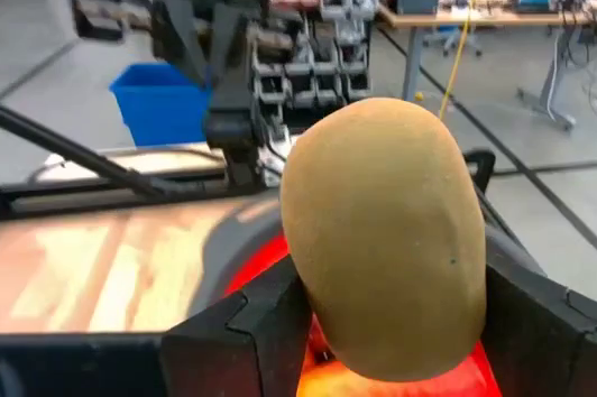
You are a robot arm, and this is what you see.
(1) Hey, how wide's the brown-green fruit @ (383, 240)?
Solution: Probably around 1.7 in.
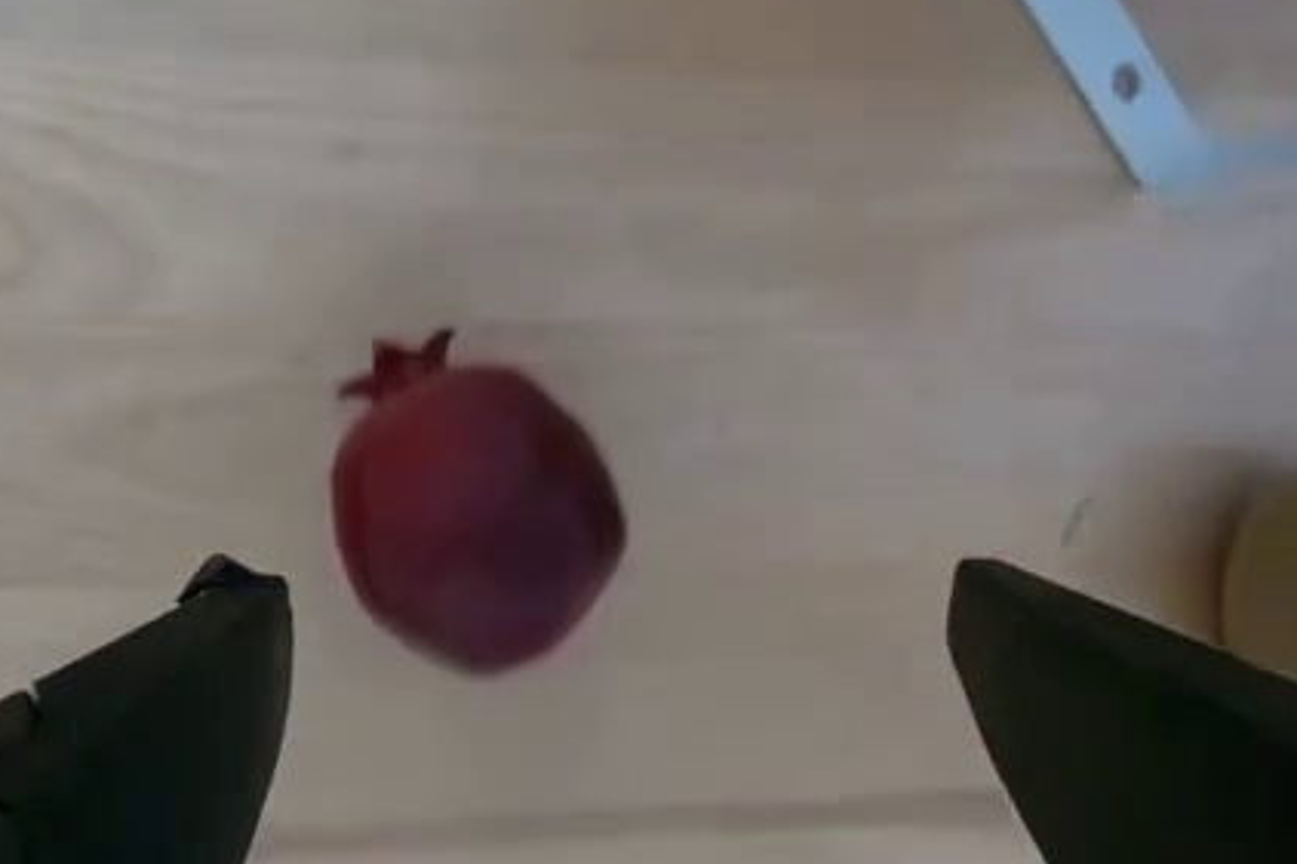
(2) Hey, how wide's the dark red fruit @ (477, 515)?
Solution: Probably around 1.8 in.
